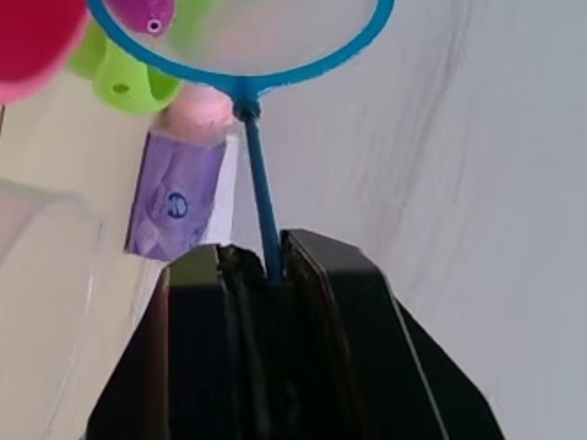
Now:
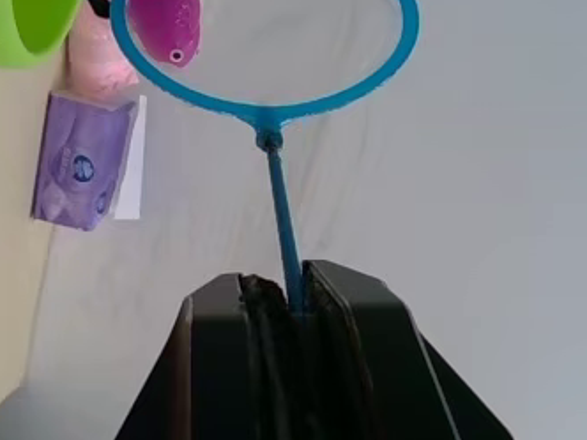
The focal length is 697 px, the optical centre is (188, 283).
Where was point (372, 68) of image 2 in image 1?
moved
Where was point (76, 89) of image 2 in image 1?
[174, 128]
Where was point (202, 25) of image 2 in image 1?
moved
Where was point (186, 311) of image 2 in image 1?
on the gripper
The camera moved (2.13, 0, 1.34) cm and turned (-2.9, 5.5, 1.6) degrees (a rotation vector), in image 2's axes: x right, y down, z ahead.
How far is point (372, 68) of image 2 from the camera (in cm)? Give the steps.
Match in image 1: it moved, so can't triangulate
Depth by eye ≈ 17.1 cm
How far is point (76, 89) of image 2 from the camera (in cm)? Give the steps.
Match in image 1: (174, 128)
Lens distortion: small
Corrected for the turn = (174, 128) rotated by (2.9, -5.5, -1.6) degrees = (101, 91)
Parallax in x = 101 - 76 = 25 px
Pixels from centre = 101 - 188 = -87 px
Depth = (focal length × move right - pixels from centre × move ahead) / parallax = (697 × 2.13 - (-87) × 1.34) / 25 = (1484.61 - (-116.58)) / 25 = 1601.19 / 25 = 64.0 cm
